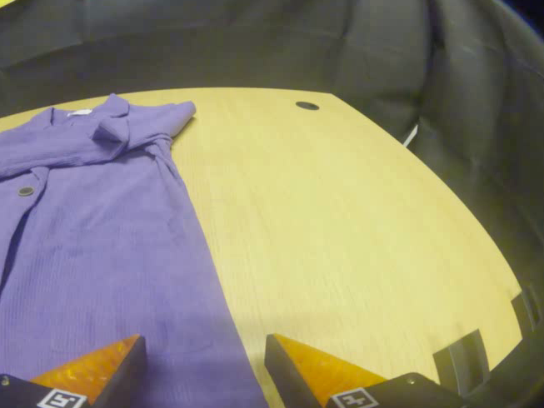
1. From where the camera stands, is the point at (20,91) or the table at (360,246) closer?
The table at (360,246) is nearer the lens.
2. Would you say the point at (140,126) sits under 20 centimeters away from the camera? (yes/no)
no
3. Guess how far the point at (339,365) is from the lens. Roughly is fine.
Maybe 10 centimeters.
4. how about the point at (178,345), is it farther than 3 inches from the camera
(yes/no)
yes
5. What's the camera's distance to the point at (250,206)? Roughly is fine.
Maybe 29 centimeters.
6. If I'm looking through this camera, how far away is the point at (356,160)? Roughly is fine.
I'd say 41 centimeters.
